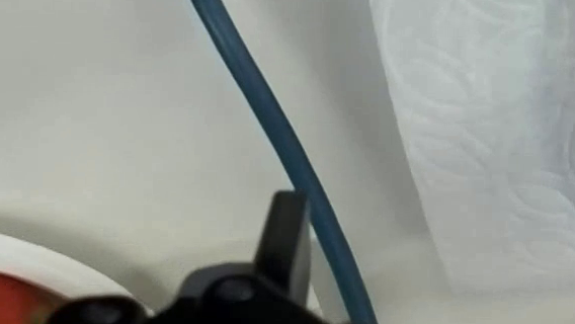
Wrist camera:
By my estimate, point (302, 60) is 28 centimetres from the camera.
Point (518, 19) sits 20 centimetres from the camera.
The camera's distance to point (484, 300) is greater than its distance to point (534, 151) by 12 centimetres.
In this image, the depth of point (30, 243) is roughly 32 centimetres.
The distance from the camera to point (402, 204) is 32 centimetres.
